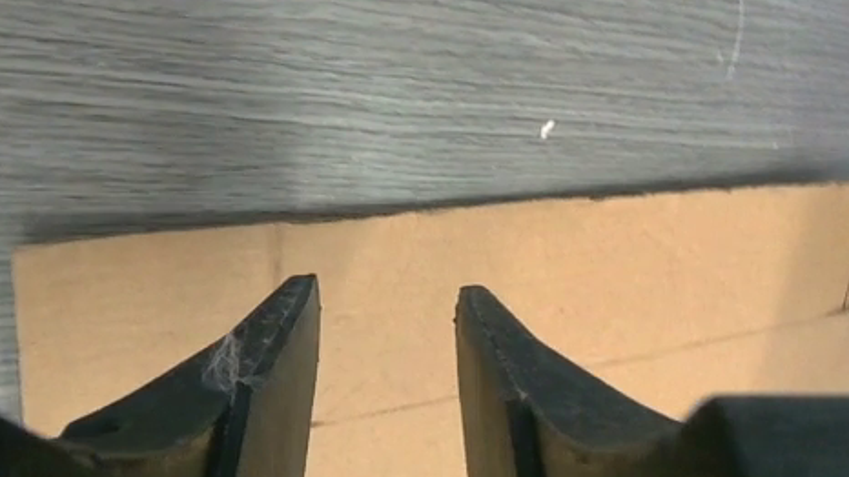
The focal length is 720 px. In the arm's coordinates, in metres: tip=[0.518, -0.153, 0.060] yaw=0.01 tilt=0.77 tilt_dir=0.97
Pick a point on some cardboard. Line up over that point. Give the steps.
Cardboard: at (824, 288)
Going straight down, the gripper lands at: (305, 232)
Gap right in the picture ≈ 0.228 m
Gap up in the picture ≈ -0.056 m
Picture right, in the arm's axes = (cos(yaw), sin(yaw)) = (cos(0.01), sin(0.01)) = (1.000, 0.010)
Picture up, in the arm's axes = (-sin(yaw), cos(yaw)) = (-0.010, 1.000)
Move = gap right × picture right + gap up × picture up = 0.228 × (1.000, 0.010) + (-0.056) × (-0.010, 1.000) = (0.229, -0.054) m
New position = tip + move = (0.518, -0.153) + (0.229, -0.054) = (0.747, -0.207) m
Distance to move = √(0.229² + (-0.054)²) = 0.235 m
Lined up before the move (within 0.02 m)? 0.235 ≥ 0.02, so no
